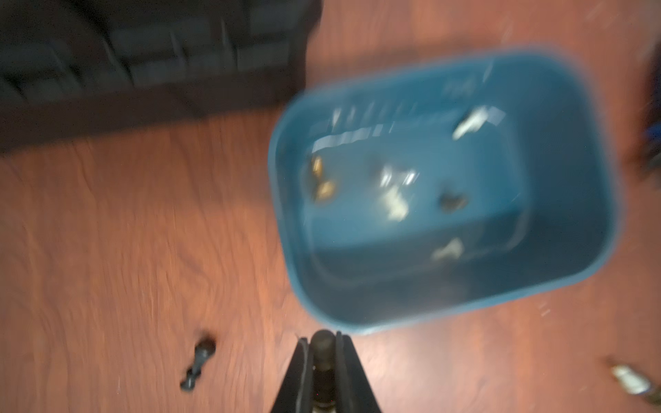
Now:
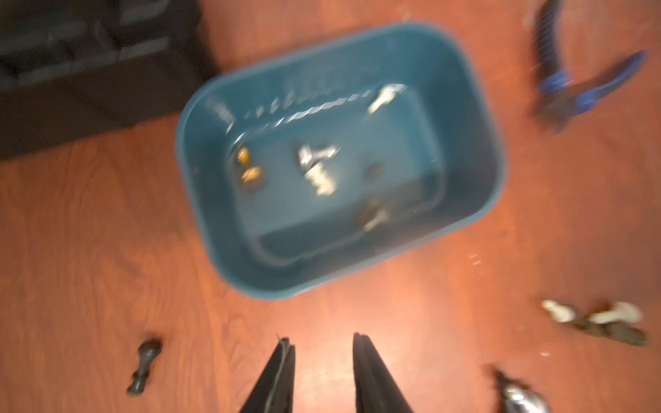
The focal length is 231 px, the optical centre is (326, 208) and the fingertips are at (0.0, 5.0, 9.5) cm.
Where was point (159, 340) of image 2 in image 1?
[214, 340]
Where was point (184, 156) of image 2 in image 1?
[274, 164]
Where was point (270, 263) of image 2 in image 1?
[329, 282]
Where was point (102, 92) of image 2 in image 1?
[195, 91]
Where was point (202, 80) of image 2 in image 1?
[291, 83]
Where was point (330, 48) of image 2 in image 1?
[433, 70]
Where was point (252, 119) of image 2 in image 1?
[332, 130]
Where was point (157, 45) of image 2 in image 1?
[278, 59]
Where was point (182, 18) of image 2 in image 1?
[303, 30]
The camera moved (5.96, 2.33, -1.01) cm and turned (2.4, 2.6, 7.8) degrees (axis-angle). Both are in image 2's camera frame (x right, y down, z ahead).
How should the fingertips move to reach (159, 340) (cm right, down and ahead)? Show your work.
Match in image 1: (214, 340)
Lens distortion: small
With the camera's turn undone = (214, 340) rotated by (-2.4, -2.6, -7.8) degrees = (218, 372)
Parallax in x = 218 - 159 = 59 px
Pixels from centre = 218 - 326 = -108 px
Depth = (focal length * move right - pixels from centre * move ahead) / parallax = (231 * 5.96 - (-108) * (-1.01)) / 59 = (1376.76 - 109.08) / 59 = 1267.68 / 59 = 21.5 cm
Right of the camera: about -15.5 cm
Down from the camera: about 11.5 cm
From the fingertips = (right, down, depth) - fingertips = (-15.5, 11.5, 21.5) - (0.0, 5.0, 9.5) = (-15.5, 6.5, 12.0) cm
Would closing now pinch that exact spot? no
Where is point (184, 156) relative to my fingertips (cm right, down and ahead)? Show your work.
Match in image 1: (274, 164)
Lens distortion: small
With the camera's turn undone = (274, 164) rotated by (-2.4, -2.6, -7.8) degrees = (258, 182)
Parallax in x = 258 - 184 = 74 px
Pixels from centre = 258 - 326 = -68 px
Depth = (focal length * move right - pixels from centre * move ahead) / parallax = (231 * 5.96 - (-68) * (-1.01)) / 74 = (1376.76 - 68.68) / 74 = 1308.08 / 74 = 17.7 cm
Right of the camera: about -10.9 cm
Down from the camera: about -3.7 cm
From the fingertips = (right, down, depth) - fingertips = (-10.9, -3.7, 17.7) - (0.0, 5.0, 9.5) = (-10.9, -8.7, 8.2) cm
Would closing now pinch that exact spot? no
